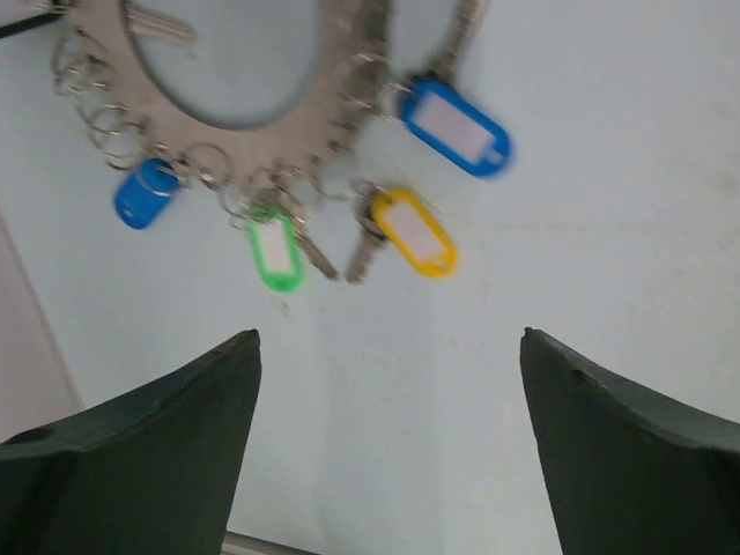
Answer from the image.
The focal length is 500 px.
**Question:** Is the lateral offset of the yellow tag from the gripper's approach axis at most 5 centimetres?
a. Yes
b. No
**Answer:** a. Yes

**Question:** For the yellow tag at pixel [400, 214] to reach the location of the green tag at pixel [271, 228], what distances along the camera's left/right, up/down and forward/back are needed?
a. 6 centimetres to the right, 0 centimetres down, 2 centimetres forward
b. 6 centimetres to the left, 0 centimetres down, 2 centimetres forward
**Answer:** b. 6 centimetres to the left, 0 centimetres down, 2 centimetres forward

